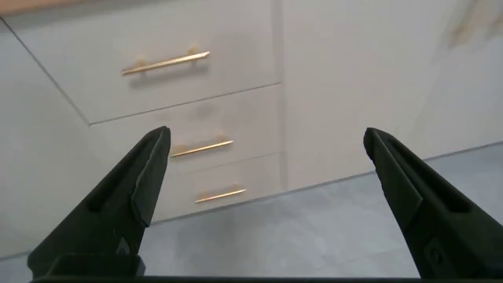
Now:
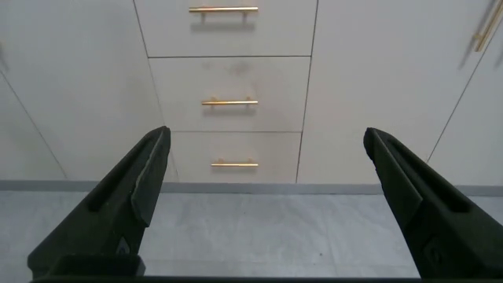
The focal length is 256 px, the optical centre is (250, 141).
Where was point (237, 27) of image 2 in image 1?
[188, 73]
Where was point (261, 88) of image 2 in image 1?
[230, 124]
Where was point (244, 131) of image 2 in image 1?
[222, 165]
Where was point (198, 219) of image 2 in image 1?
[196, 250]
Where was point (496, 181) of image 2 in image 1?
[470, 141]
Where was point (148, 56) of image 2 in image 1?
[88, 124]
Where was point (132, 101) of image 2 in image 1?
[88, 168]
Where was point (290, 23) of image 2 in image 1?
[248, 56]
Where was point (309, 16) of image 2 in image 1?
[269, 44]
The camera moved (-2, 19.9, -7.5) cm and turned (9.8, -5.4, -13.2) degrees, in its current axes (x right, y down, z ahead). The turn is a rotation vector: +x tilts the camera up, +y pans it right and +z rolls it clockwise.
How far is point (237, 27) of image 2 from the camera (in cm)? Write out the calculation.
Same point in image 1: (188, 73)
Lens distortion: small
With the camera's turn undone = (188, 73) rotated by (-9.8, 5.4, 13.2) degrees = (226, 110)
Disparity in y = 110 − 27 = 83 px
Pixels from centre = 110 − 141 = -31 px
Depth = (focal length × move down − pixels from centre × move ahead) ÷ disparity = (256 × 19.9 − (-31) × (-7.5)) ÷ 83 = (5094.4 − 232.5) ÷ 83 = 4861.9 ÷ 83 = 58.6 cm
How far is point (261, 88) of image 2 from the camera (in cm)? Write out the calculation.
Same point in image 1: (230, 124)
Lens distortion: small
With the camera's turn undone = (230, 124) rotated by (-9.8, 5.4, 13.2) degrees = (253, 166)
Disparity in y = 166 − 88 = 78 px
Pixels from centre = 166 − 141 = 25 px
Depth = (focal length × move down − pixels from centre × move ahead) ÷ disparity = (256 × 19.9 − 25 × (-7.5)) ÷ 78 = (5094.4 − (-187.5)) ÷ 78 = 5281.9 ÷ 78 = 67.7 cm
